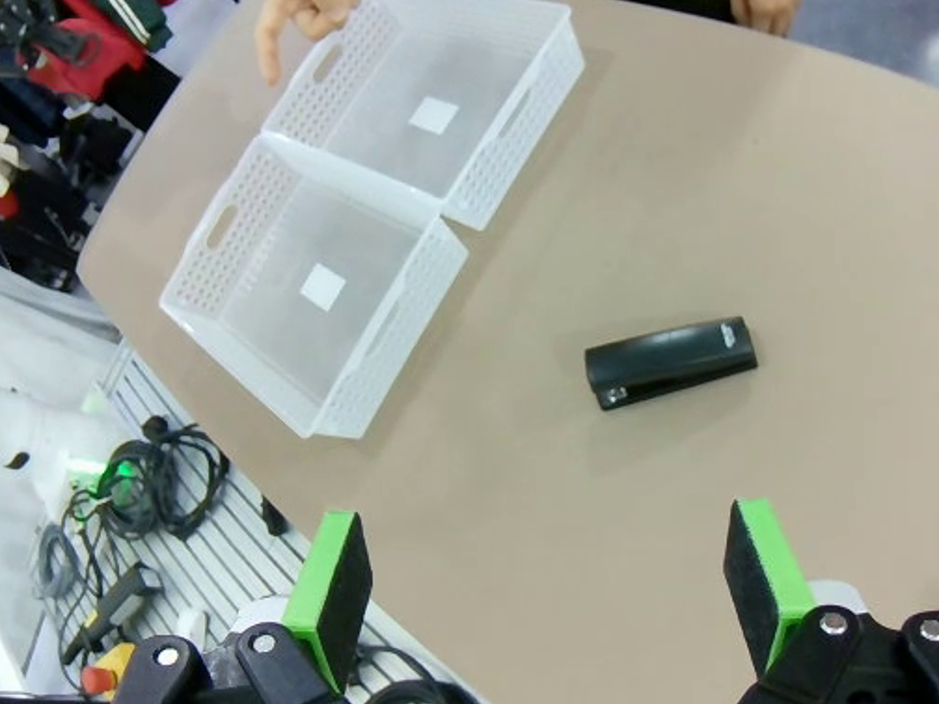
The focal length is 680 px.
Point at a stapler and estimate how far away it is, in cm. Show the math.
Pixel: (669, 362)
Opposite edges: (588, 382), (750, 336)
Span in the image = sqrt((750 - 588)**2 + (382 - 336)**2) = 168 px
Physical span ~ 11.4 cm
Depth = focal length * physical span / span in the image = 680 * 11.4 / 168 = 46.1 cm
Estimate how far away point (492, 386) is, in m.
0.542
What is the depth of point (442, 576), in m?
0.506
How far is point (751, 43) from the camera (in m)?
0.549
